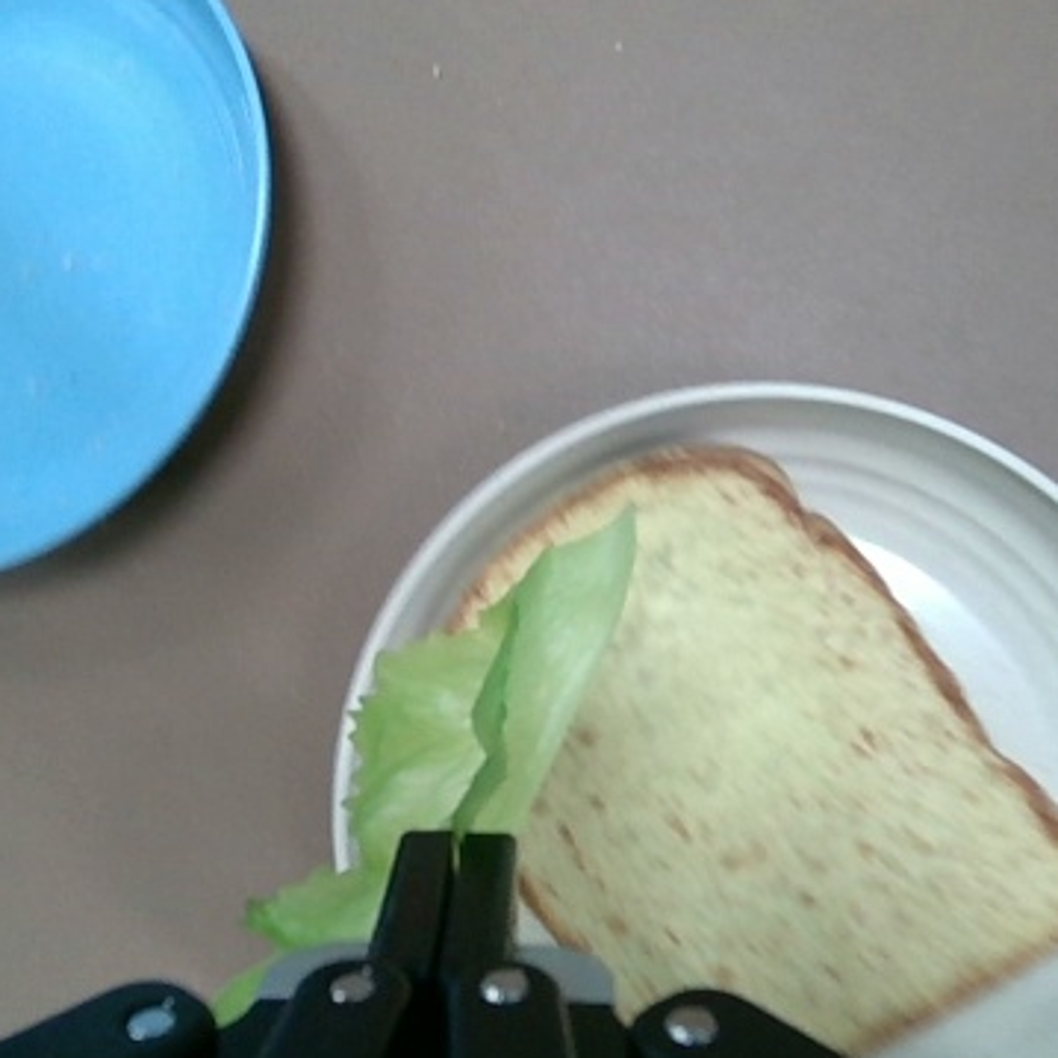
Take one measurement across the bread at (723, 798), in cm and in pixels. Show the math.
Physical size ≈ 11.1 cm
Endpoints: (553, 932), (924, 641)
Apparent size = √((924 − 553)² + (932 − 641)²) = 472 px
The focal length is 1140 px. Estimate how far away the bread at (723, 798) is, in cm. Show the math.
Depth = focal length × physical size ÷ apparent size = 1140 × 11.1 ÷ 472 = 26.8 cm
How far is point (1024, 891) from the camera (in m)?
0.252
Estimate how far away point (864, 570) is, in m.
0.268
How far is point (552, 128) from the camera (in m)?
0.316
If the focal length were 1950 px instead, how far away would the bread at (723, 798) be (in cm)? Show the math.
Depth = focal length × physical size ÷ apparent size = 1950 × 11.1 ÷ 472 = 45.9 cm
